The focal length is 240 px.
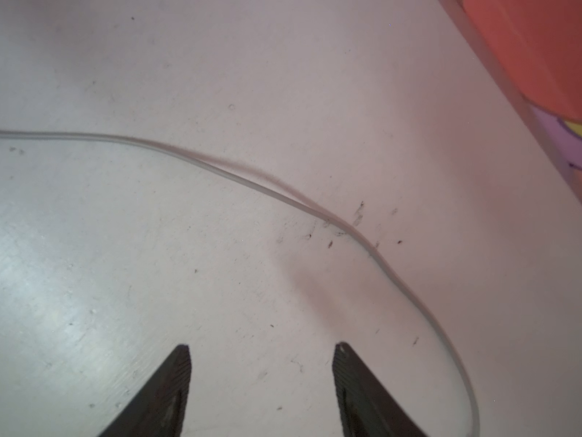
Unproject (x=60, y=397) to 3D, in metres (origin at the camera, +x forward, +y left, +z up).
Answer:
(0.138, 0.146, -0.106)

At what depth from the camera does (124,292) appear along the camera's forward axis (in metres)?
0.148

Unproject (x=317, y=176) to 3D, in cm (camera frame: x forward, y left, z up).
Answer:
(18.1, -1.7, 2.8)

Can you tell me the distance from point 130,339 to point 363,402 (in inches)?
5.81

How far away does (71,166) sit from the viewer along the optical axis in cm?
14.0

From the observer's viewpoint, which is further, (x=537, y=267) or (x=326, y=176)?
(x=537, y=267)

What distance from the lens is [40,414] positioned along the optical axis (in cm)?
13.5

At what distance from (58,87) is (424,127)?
25.8cm

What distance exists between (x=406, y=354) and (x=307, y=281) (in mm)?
94

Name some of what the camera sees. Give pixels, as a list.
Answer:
- grey cord (267, 191)

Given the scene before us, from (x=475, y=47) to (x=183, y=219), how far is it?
271 millimetres

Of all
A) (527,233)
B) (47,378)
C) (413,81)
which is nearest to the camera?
(47,378)

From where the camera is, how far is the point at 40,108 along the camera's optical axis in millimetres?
136

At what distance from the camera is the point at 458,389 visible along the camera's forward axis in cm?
20.8

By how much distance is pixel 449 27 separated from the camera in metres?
0.209

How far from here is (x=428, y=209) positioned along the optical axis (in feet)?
0.665

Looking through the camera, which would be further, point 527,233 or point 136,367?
point 527,233

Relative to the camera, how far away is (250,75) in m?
0.169
